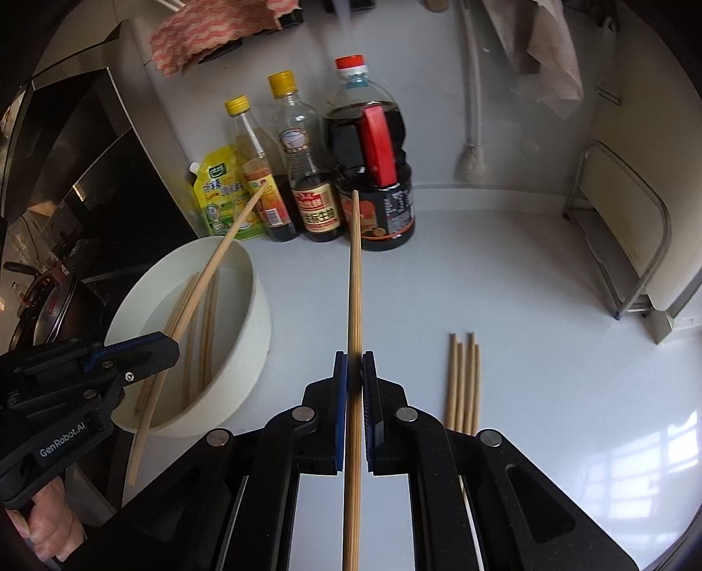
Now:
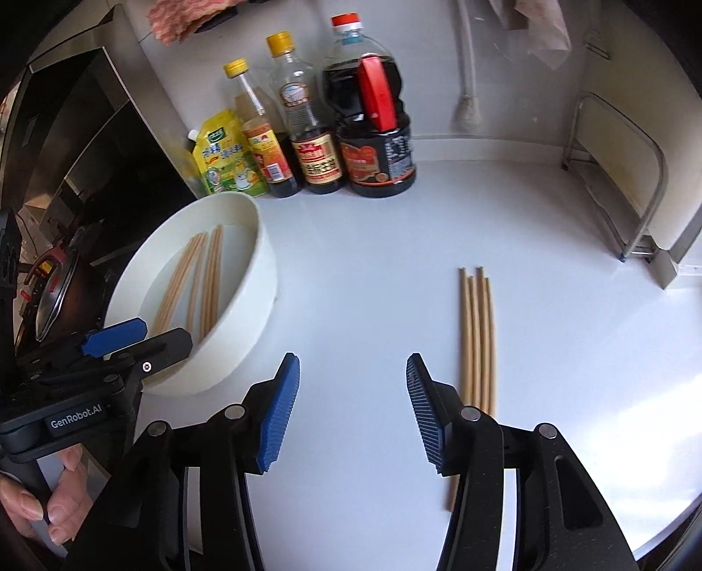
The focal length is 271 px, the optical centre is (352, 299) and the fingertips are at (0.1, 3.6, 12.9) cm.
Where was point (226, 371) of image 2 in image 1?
[222, 417]
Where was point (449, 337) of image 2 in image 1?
[434, 404]
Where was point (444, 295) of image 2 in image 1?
[434, 360]
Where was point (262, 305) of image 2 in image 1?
[258, 353]
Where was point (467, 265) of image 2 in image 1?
[458, 331]
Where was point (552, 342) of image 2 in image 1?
[536, 408]
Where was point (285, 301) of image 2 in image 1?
[279, 354]
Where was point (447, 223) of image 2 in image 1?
[443, 283]
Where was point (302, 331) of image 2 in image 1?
[294, 386]
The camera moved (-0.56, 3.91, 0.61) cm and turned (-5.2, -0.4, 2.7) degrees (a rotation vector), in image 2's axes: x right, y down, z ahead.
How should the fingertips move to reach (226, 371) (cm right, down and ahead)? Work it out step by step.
In image 1: (222, 417)
Lens distortion: too large to triangulate
Estimated depth ≈ 24.7 cm
Right of the camera ≈ -12.9 cm
Down from the camera ≈ 7.3 cm
From the fingertips = (right, down, depth) - fingertips = (-12.9, 7.3, 24.7) - (0.1, 3.6, 12.9) = (-13.0, 3.7, 11.8) cm
Between the fingers? no
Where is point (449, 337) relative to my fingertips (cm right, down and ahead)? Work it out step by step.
In image 1: (434, 404)
Lens distortion: too large to triangulate
Estimated depth ≈ 24.0 cm
Right of the camera ≈ 9.0 cm
Down from the camera ≈ 3.5 cm
From the fingertips = (right, down, depth) - fingertips = (9.0, 3.5, 24.0) - (0.1, 3.6, 12.9) = (8.9, -0.1, 11.1) cm
Between the fingers? no
